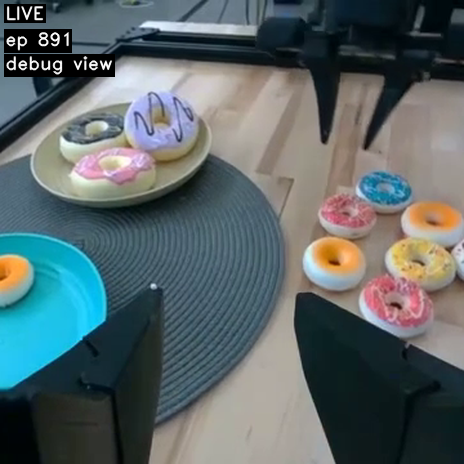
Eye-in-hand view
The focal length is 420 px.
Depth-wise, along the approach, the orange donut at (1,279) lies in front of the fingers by 212 mm.
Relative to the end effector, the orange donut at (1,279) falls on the left.
